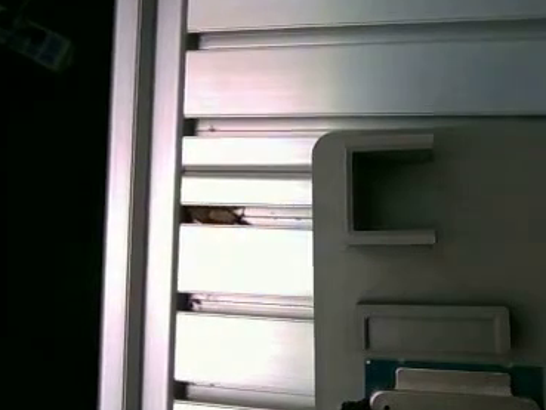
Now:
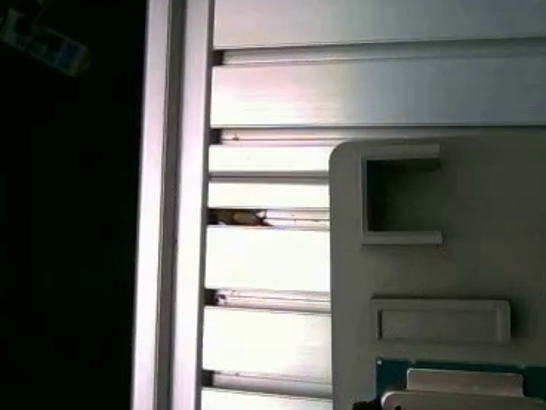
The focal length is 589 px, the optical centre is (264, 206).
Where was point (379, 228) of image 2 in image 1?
[366, 227]
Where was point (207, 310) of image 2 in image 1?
[180, 315]
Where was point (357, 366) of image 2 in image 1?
[342, 376]
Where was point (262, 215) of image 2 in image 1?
[240, 212]
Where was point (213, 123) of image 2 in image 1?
[187, 112]
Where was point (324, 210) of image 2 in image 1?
[307, 207]
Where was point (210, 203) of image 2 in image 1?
[184, 200]
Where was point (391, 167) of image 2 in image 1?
[379, 161]
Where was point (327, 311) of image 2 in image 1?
[310, 317]
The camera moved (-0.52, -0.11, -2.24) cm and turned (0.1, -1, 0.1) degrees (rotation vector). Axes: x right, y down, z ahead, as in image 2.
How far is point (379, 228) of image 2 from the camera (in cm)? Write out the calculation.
Match in image 1: (366, 227)
Lens distortion: small
Without the rotation = (366, 227) rotated by (-0.1, 1, -0.1) degrees = (377, 228)
Disparity in x = 377 - 379 = -2 px, too small to triangulate
Depth by eye: about 25.7 cm
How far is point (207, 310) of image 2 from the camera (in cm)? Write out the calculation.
Match in image 1: (180, 315)
Lens distortion: small
Without the rotation = (180, 315) rotated by (-0.1, 1, -0.1) degrees = (191, 316)
Disparity in x = 191 - 207 = -16 px
Pixels from centre = 191 - 264 = -73 px
Depth = (focal length * move right - pixels from centre * move ahead) / disparity = (589 * (-0.52) - (-73) * (-2.24)) / (-16) = (-306.28 - 163.52) / (-16) = -469.8 / (-16) = 29.4 cm
